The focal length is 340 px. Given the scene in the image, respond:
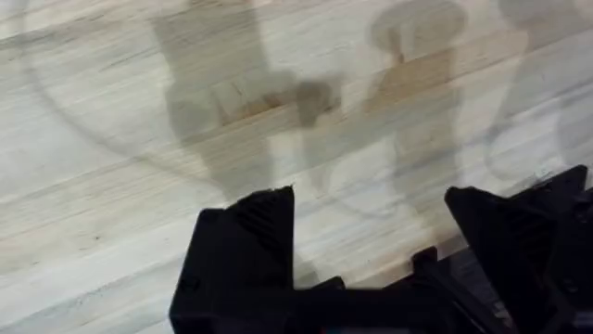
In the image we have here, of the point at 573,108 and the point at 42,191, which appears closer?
the point at 42,191

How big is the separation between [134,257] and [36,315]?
0.132 meters

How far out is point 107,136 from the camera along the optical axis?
13.81 inches

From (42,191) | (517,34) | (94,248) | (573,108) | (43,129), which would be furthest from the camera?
(573,108)

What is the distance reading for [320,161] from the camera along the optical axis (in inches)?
17.41

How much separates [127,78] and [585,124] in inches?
27.70

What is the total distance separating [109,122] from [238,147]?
13.7cm

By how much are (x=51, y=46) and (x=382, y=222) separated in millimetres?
456

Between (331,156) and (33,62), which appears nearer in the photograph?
(33,62)

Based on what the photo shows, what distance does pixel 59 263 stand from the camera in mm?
387

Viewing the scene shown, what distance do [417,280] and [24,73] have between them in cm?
59.8

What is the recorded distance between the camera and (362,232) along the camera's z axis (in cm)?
51.3

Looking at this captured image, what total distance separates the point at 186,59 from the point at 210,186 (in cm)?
14.6

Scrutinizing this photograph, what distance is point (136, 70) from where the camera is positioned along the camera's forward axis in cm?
33.6

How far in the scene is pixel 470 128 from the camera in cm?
49.9

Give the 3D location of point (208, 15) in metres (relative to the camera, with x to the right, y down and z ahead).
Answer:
(-0.086, -0.154, 0.337)

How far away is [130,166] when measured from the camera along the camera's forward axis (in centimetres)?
37.0

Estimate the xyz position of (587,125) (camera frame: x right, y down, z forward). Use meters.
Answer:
(0.503, -0.076, 0.577)

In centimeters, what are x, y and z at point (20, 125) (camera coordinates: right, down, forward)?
(-26.2, -4.3, 32.4)

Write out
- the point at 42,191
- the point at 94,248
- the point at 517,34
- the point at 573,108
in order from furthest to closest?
the point at 573,108
the point at 517,34
the point at 94,248
the point at 42,191

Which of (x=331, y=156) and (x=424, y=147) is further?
(x=424, y=147)

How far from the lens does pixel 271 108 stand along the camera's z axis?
39.4 centimetres

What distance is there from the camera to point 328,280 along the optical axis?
528 mm
